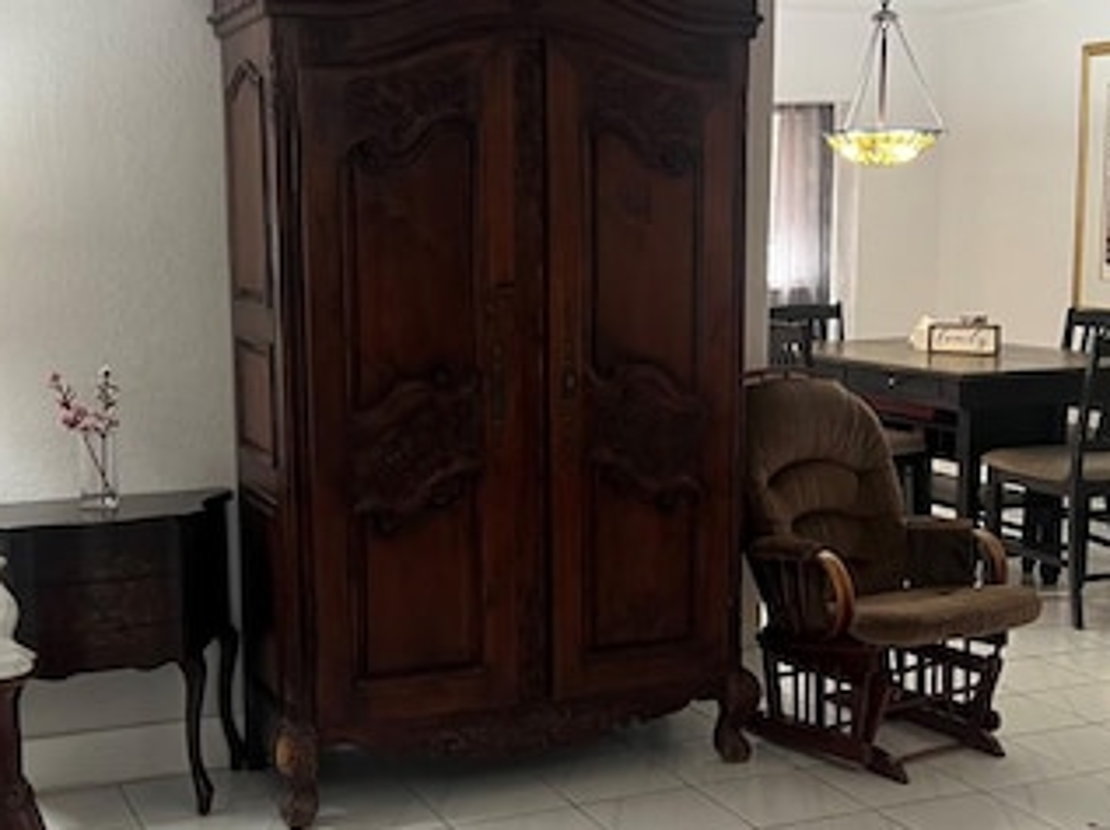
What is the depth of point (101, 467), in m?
3.979
